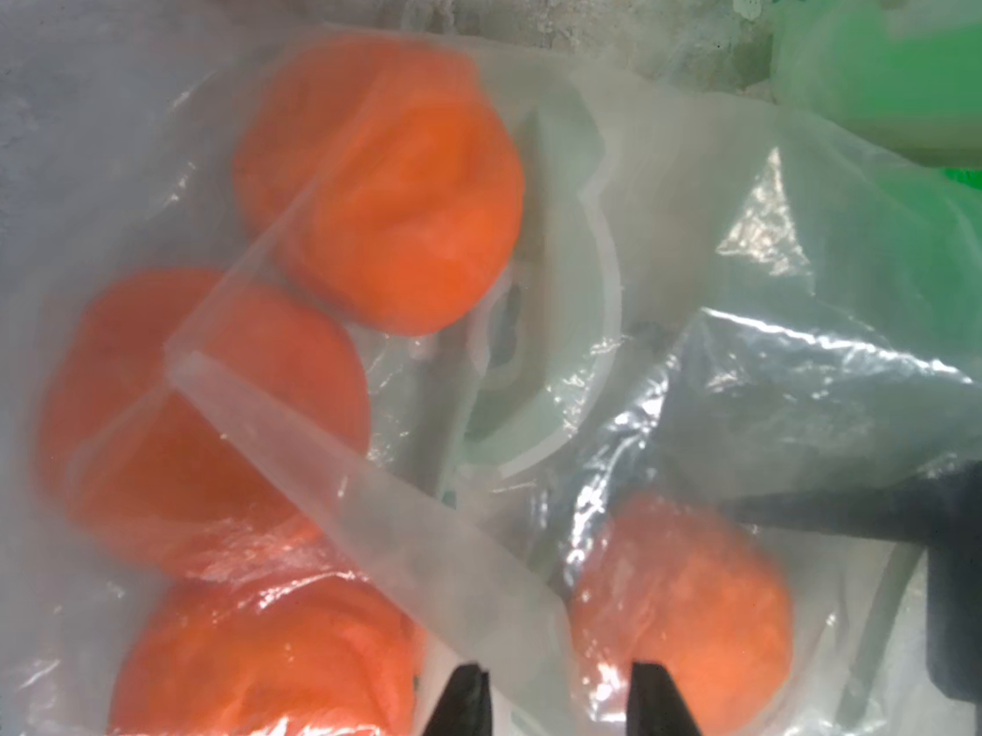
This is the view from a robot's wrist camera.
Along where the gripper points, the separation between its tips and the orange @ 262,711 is 1.1 inches.
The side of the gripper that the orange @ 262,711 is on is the left.
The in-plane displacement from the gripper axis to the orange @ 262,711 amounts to 2.8 inches to the left and 1.9 inches down.
